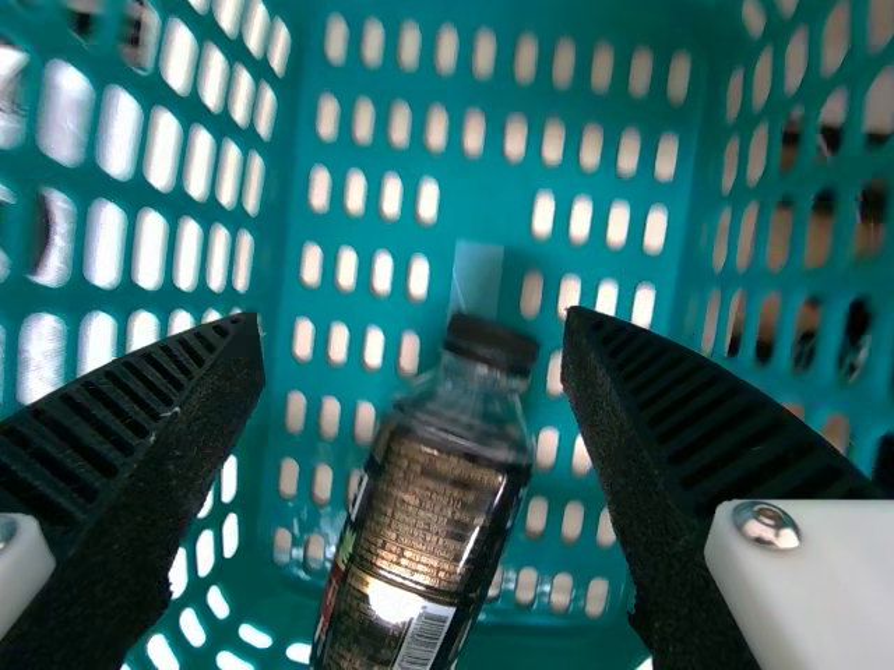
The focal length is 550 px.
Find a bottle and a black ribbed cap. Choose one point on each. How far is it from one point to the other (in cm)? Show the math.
Bottle: at (444, 478), depth ≈ 20.3 cm
Black ribbed cap: at (477, 338), depth ≈ 22.0 cm
Gap in the image plane ≈ 5.3 cm
Depth gap = 22.0 - 20.3 = 1.7 cm
Total distance = √(gap in the image plane² + depth gap²) = √(5.3² + 1.7²) = 5.6 cm
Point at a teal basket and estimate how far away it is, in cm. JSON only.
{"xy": [349, 170], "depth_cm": 26.2}
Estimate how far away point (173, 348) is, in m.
0.112
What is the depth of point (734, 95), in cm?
23.0
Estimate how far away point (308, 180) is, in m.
0.264
